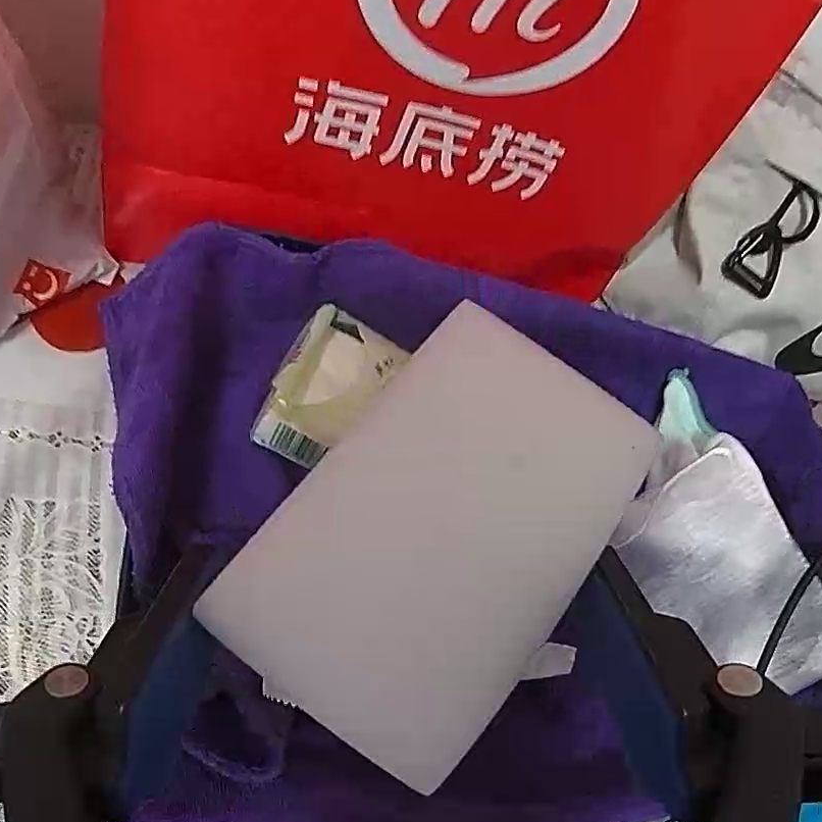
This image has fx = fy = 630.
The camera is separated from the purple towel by 204 mm.
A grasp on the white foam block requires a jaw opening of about 50 mm.
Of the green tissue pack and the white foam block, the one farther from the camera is the green tissue pack.
